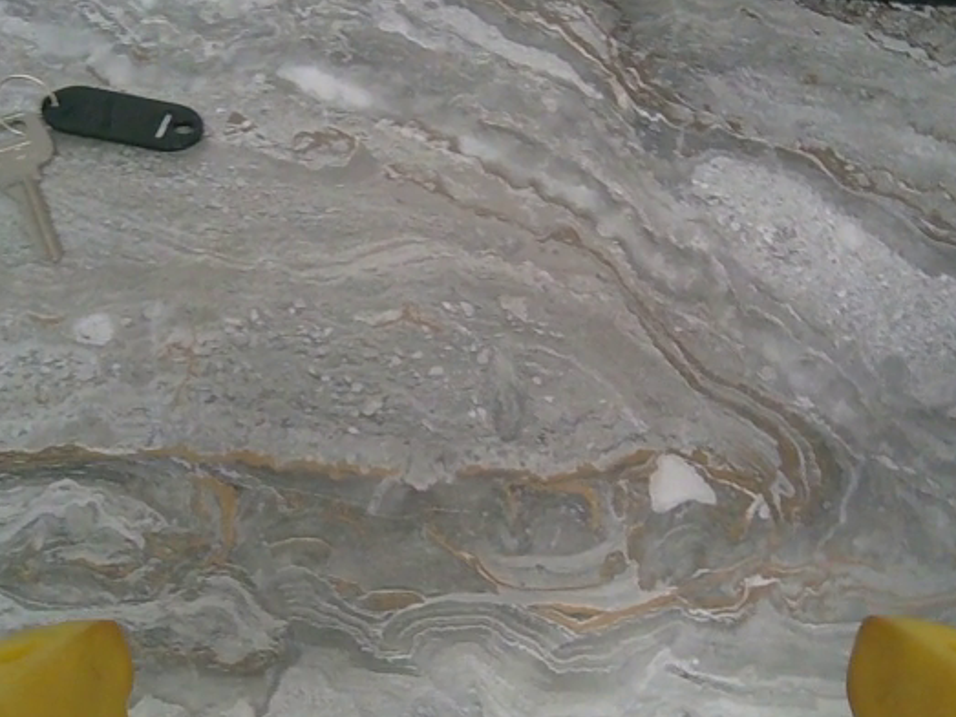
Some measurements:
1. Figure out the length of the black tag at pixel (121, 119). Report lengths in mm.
My estimate is 50 mm.
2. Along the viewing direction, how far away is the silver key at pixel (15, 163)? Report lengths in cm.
21.8 cm or so.
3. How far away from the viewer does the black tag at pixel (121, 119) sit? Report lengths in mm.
It's roughly 226 mm from the lens.
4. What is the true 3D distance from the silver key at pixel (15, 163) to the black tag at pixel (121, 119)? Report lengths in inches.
About 1.3 in apart.
